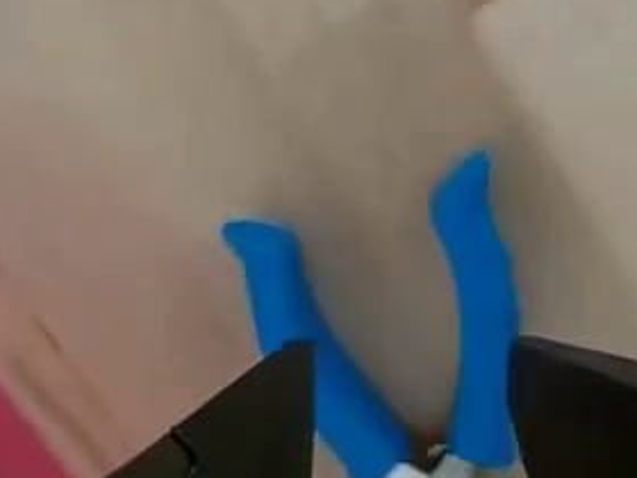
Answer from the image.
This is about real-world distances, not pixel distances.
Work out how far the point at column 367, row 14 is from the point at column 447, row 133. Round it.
3 centimetres
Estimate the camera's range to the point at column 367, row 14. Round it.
17 centimetres
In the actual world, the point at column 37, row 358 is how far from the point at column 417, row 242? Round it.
11 centimetres
